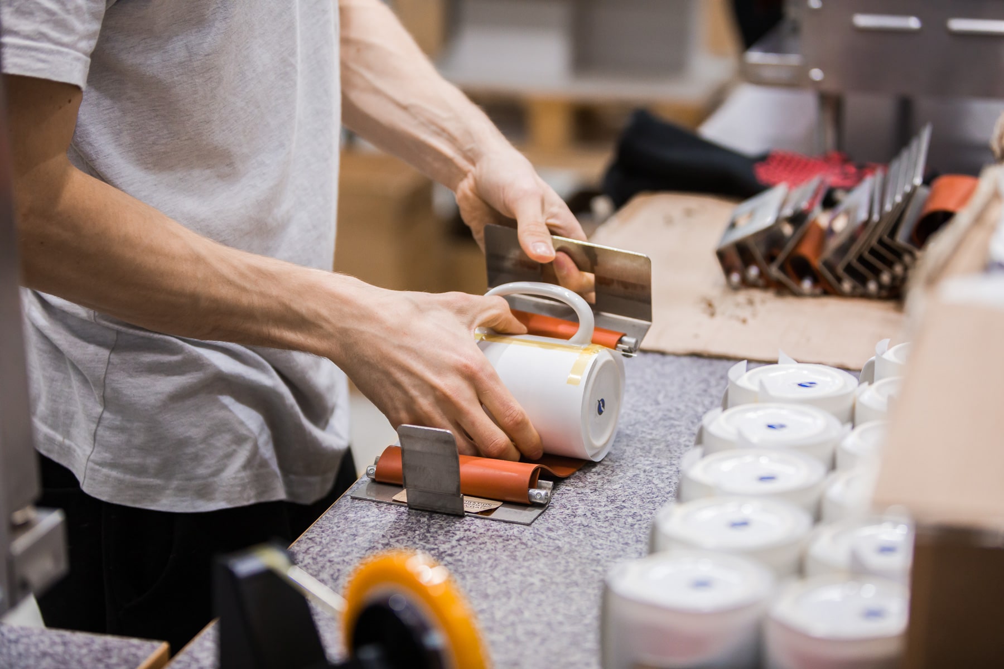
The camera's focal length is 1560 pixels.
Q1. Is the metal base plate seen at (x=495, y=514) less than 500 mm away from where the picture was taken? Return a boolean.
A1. False

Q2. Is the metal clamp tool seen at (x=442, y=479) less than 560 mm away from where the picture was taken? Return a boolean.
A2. False

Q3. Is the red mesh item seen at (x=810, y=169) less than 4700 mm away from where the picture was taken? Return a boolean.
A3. True

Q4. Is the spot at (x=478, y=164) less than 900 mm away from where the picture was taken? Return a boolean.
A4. False

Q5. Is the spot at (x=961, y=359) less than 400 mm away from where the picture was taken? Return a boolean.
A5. False

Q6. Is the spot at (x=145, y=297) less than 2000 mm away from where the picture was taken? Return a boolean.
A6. True

